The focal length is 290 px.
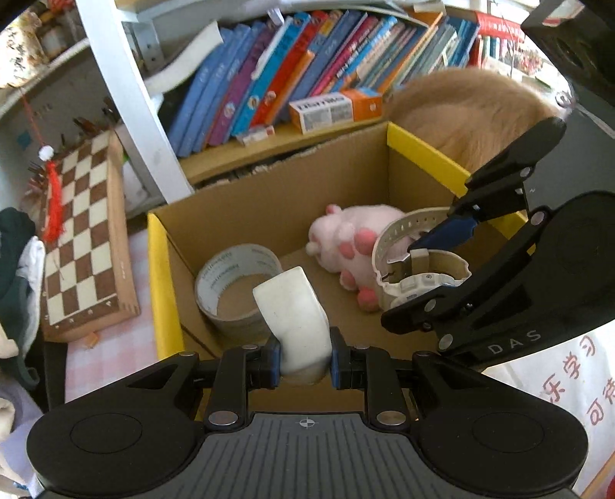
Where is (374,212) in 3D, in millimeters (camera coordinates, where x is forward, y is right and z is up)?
(225, 53, 42)

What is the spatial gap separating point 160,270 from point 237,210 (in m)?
0.093

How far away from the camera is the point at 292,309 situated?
127 millimetres

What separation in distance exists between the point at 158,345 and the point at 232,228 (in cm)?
14.2

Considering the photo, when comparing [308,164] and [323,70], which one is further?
[323,70]

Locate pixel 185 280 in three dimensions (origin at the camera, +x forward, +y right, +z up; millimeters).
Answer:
(231, -106, -14)

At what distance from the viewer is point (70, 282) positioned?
0.250 metres

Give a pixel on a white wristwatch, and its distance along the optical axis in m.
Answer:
(415, 265), 0.174 m

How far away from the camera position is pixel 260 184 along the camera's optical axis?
0.234 meters

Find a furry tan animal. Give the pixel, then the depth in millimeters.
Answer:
(469, 111), 234 millimeters

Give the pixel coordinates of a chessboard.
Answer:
[87,238]

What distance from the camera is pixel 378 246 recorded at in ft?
0.620

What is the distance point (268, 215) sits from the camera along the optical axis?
259 mm

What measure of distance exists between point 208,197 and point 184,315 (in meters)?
0.097

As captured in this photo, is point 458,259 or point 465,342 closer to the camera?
point 465,342

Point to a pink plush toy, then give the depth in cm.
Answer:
(346, 246), 22.7 cm

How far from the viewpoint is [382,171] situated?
0.275 m

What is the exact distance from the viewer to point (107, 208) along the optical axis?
0.900ft

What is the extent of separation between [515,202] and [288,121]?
39.1cm

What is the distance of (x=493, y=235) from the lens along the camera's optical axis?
0.587 ft

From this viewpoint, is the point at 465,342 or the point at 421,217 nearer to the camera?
the point at 465,342

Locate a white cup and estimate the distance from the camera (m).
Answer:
[294, 311], 0.126 m

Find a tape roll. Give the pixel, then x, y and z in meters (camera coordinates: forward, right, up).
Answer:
[236, 286], at (0.289, -0.074, -0.022)
